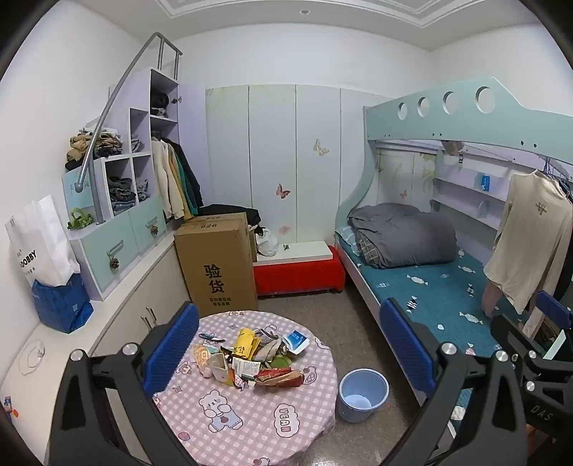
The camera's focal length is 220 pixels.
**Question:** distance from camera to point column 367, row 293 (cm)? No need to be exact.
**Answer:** 140 cm

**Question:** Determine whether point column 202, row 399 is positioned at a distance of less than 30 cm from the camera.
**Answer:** no

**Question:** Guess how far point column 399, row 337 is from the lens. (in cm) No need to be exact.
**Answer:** 9 cm

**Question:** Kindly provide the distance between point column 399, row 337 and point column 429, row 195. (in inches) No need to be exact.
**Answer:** 100 in

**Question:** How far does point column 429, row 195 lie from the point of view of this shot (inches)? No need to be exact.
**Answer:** 81 in

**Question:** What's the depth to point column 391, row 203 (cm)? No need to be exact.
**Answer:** 201 cm

